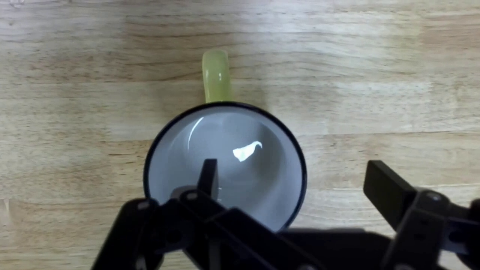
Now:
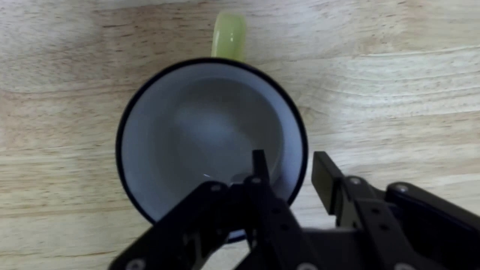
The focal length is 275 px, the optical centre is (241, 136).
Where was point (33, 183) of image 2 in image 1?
out of view
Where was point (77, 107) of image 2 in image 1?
[83, 216]
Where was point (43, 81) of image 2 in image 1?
[54, 195]
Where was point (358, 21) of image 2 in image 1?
[326, 163]
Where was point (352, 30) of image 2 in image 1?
[320, 169]
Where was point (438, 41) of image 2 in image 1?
hidden
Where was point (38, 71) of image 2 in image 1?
[50, 187]
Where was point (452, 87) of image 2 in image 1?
hidden
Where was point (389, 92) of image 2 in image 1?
[346, 216]
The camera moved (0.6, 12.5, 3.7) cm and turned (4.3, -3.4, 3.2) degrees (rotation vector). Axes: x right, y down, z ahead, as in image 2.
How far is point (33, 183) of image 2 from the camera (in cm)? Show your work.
In image 1: out of view, so can't triangulate
Depth ≈ 23.1 cm
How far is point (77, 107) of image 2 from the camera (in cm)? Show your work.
In image 1: (83, 216)
Lens distortion: small
With the camera's turn undone = (83, 216) rotated by (-4.3, 3.4, -3.2) degrees = (105, 244)
Shift in y = 244 - 107 = 137 px
Pixels from centre = 244 - 136 = 108 px
Depth = (focal length * move down - pixels from centre * move ahead) / shift = (275 * 12.5 - 108 * 3.7) / 137 = (3437.5 - 399.6) / 137 = 3037.9 / 137 = 22.2 cm
